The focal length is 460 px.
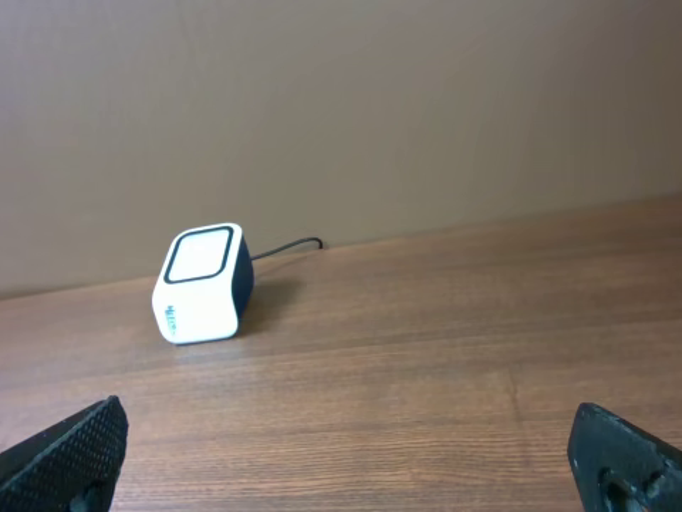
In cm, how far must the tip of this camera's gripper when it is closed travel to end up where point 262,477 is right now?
25.9

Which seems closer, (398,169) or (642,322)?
(642,322)

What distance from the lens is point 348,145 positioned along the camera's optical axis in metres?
0.579

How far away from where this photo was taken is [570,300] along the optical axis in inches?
16.50

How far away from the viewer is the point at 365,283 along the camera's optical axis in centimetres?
53.3

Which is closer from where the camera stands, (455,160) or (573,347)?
(573,347)

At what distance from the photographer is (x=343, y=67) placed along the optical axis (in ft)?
1.761

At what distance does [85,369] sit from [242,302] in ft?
0.593

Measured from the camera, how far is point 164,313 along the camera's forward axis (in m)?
0.482

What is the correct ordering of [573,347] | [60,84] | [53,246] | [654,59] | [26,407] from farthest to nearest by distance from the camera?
[53,246] → [60,84] → [654,59] → [26,407] → [573,347]

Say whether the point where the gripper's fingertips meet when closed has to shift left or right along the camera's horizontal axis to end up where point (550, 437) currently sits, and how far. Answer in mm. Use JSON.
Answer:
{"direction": "right", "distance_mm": 135}

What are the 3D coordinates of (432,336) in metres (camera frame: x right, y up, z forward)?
(0.083, -0.073, 0.418)

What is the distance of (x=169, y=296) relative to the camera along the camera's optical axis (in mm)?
480

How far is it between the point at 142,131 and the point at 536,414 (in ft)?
1.815

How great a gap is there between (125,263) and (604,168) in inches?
26.47

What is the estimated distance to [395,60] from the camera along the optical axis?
0.528 m

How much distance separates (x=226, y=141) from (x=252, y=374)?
1.026 ft

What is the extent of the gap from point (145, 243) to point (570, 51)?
0.604 metres

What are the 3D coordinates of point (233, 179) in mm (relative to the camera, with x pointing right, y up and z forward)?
(-143, 101, 615)

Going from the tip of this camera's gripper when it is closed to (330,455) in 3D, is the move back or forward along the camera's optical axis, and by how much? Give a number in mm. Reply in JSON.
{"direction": "forward", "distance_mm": 227}

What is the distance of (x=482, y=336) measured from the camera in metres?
0.403

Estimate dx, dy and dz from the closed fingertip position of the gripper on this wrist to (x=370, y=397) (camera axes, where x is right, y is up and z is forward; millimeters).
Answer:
(22, -78, 271)

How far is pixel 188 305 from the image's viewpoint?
475mm

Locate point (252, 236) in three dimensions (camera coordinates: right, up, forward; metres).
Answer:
(-0.125, 0.027, 0.653)

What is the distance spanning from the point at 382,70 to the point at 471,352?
0.337m

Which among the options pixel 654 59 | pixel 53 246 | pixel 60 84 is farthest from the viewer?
pixel 53 246
